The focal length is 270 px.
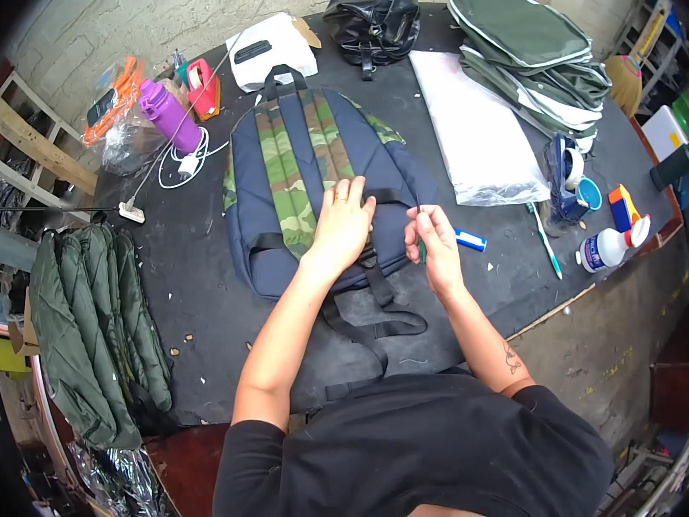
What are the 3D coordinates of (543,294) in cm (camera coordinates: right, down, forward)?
(38.8, 7.1, 41.0)

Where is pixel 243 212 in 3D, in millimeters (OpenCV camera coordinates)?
(-176, -79, 436)

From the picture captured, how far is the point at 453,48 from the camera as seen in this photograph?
60.1 cm

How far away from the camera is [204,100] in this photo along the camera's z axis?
1.805ft

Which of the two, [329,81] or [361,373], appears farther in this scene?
[329,81]

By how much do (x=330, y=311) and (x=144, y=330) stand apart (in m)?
0.409

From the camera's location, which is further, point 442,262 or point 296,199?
point 296,199

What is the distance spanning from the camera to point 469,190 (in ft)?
1.505

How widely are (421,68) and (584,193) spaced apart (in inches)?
20.62

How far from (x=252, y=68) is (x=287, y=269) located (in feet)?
1.865

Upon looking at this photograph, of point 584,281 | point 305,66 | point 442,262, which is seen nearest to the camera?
point 442,262

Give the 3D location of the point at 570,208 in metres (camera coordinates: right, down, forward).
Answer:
(0.414, -0.092, 0.348)

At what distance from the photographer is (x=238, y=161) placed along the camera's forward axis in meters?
0.455

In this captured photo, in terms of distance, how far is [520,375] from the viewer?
29.6cm

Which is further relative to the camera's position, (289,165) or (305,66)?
(305,66)

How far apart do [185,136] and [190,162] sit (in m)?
0.077

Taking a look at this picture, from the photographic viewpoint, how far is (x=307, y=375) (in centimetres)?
42.7

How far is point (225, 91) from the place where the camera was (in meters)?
0.623

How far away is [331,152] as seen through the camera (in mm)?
436

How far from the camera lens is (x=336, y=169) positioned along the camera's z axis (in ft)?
1.411

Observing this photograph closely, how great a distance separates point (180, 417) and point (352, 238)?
519 mm

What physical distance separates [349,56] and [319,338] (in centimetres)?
70.3

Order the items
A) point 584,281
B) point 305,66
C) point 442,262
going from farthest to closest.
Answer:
point 305,66 > point 584,281 > point 442,262
